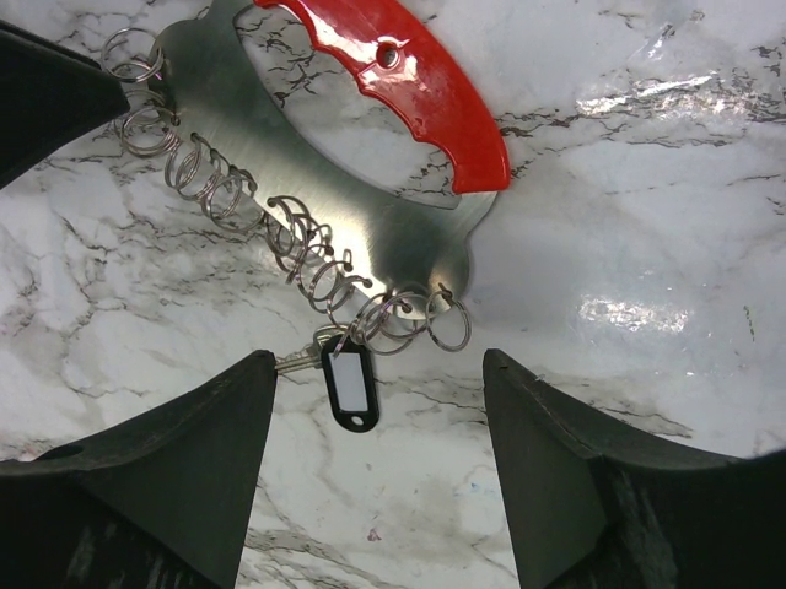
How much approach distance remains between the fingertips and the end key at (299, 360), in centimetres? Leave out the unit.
3.7
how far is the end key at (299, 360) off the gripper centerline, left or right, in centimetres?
3.7 to the left
